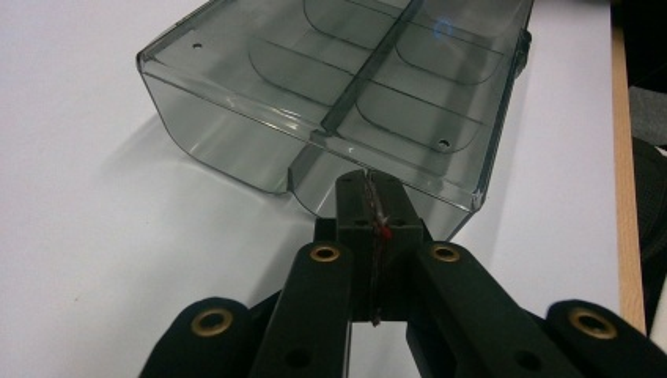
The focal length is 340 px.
| depth of point <216, 200> | 6 in |
| excess range of point <44, 133> relative to point <320, 249> | 3 in |
| more remote of point <268, 81> and point <299, 153> | point <268, 81> |
| point <216, 200> distance from point <44, 133> | 3 in |
| point <55, 222> camera range | 5 in |
| measured depth of point <244, 260> | 5 in |
